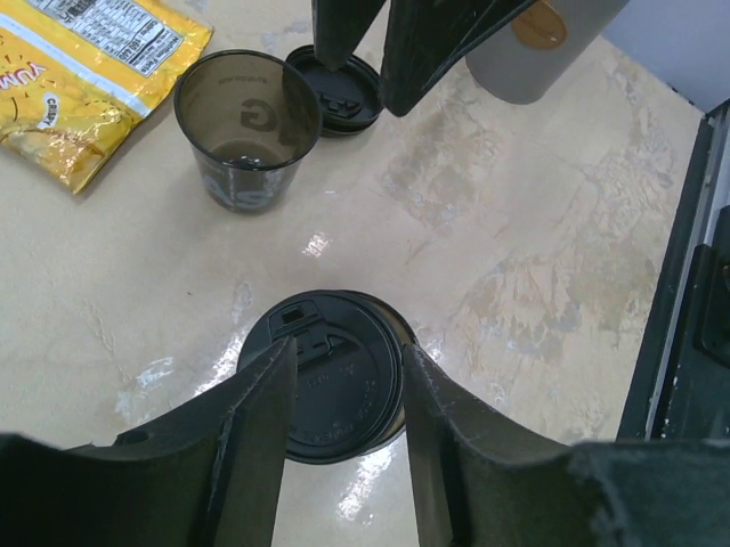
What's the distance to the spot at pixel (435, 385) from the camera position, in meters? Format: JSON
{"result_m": 0.10}
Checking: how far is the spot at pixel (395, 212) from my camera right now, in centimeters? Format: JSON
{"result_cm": 39}
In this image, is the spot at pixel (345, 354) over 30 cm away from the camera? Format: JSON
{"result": false}
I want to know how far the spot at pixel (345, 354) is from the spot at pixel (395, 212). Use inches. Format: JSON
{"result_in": 8}
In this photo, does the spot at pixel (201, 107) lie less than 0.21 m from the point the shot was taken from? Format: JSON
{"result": false}
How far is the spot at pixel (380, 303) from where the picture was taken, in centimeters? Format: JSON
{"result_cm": 25}
